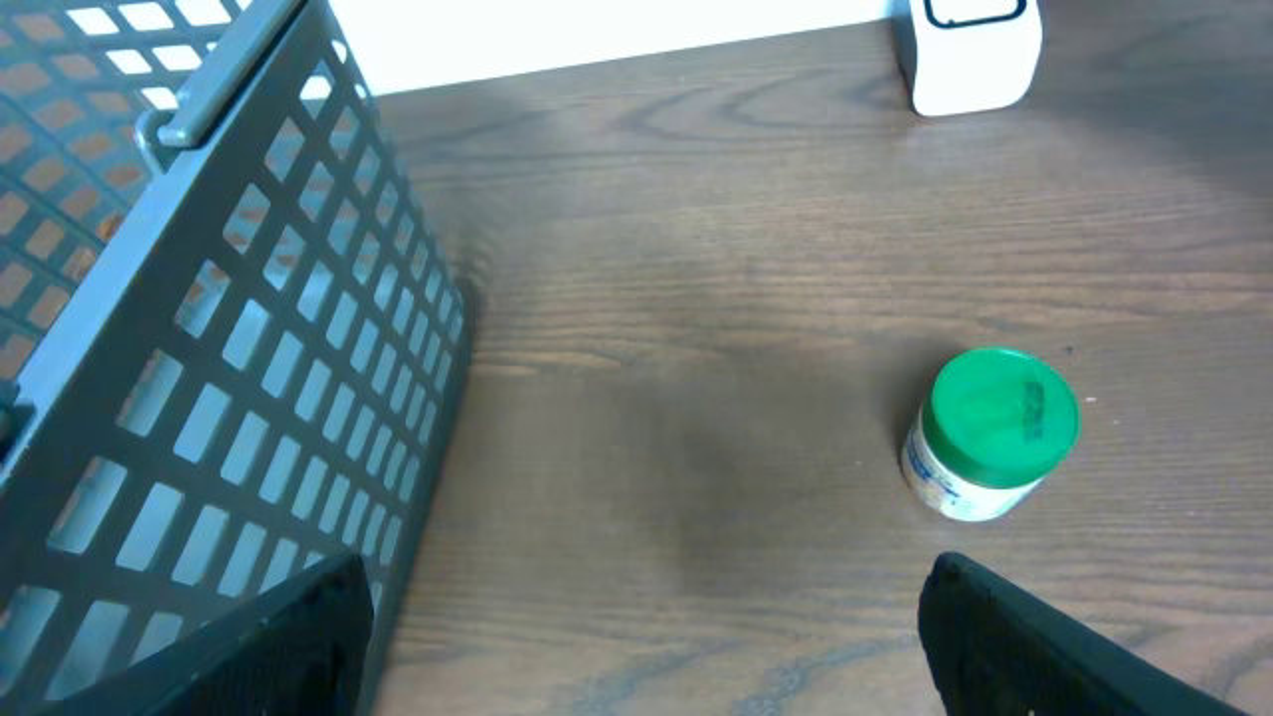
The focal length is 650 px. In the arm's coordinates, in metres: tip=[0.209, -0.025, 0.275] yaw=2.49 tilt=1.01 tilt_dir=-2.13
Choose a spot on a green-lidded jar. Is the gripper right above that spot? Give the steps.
Green-lidded jar: pixel (991, 436)
Going straight down, the gripper lands at: (717, 706)
Offset right in the image ≈ 0.135 m
Offset up in the image ≈ 0.104 m
Image right, in the arm's axes = (cos(yaw), sin(yaw)) = (cos(2.49), sin(2.49)) = (-0.795, 0.606)
Image up, in the arm's axes = (-sin(yaw), cos(yaw)) = (-0.606, -0.795)
Move = offset right · image right + offset up · image up = 0.135 · (-0.795, 0.606) + 0.104 · (-0.606, -0.795) = (-0.170, -0.001) m
Goal = tip + move = (0.209, -0.025) + (-0.170, -0.001) = (0.039, -0.026) m
Length of the move = √((-0.170)² + (-0.001)²) = 0.170 m
Lined up (within 0.02 m)? 0.170 ≥ 0.02, so no
